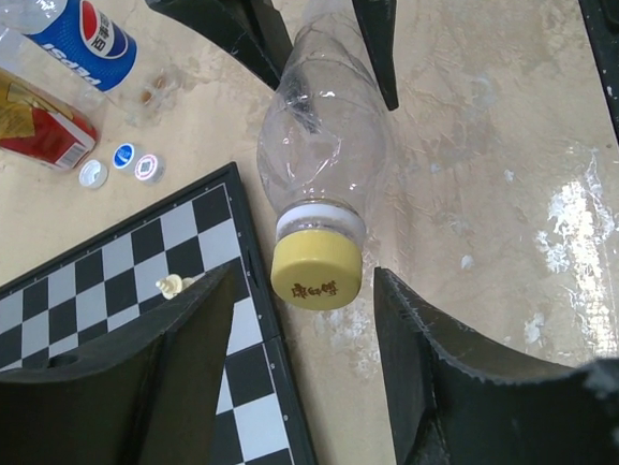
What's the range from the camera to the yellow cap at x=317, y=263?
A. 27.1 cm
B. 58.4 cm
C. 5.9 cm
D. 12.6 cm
D.
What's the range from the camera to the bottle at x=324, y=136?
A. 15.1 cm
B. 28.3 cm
A.
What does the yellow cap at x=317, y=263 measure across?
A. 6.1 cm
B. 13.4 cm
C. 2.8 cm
C.
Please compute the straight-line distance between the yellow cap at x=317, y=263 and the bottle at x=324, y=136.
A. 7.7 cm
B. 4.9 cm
B.
